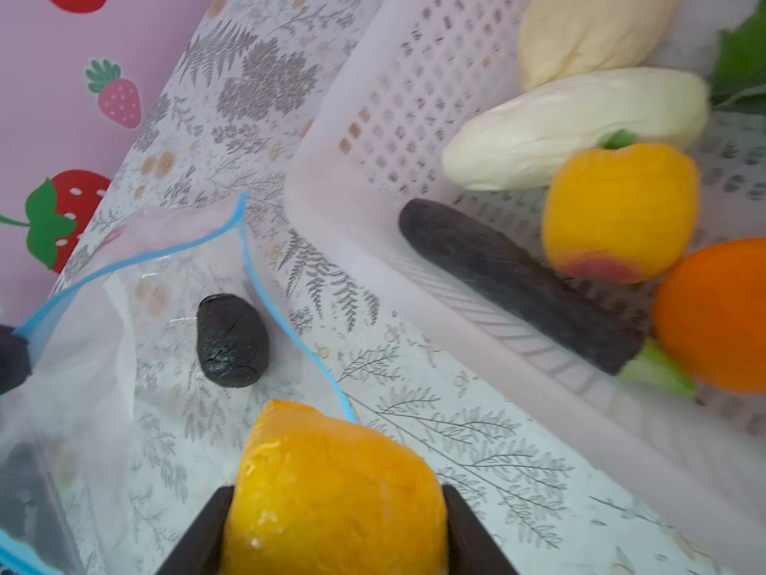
First claim: the yellow toy fruit seen at [333, 566] is closer to the camera than the orange fruit seen at [760, 311]. Second claim: the orange fruit seen at [760, 311] is closer to the camera than the yellow toy fruit seen at [333, 566]. Which should be accepted, the second claim or the first claim?
the first claim

If the image were flipped top-to-bottom, would the orange fruit seen at [760, 311] lie to the left or right of the yellow toy fruit seen at [333, 566]?
right

Counting objects from the left edge of the photo, would the orange fruit seen at [760, 311] be counted before the yellow toy fruit seen at [333, 566]?
no

When painting this scene from back to front, would the yellow toy fruit seen at [333, 566] be painted after the orange fruit seen at [760, 311]?
yes

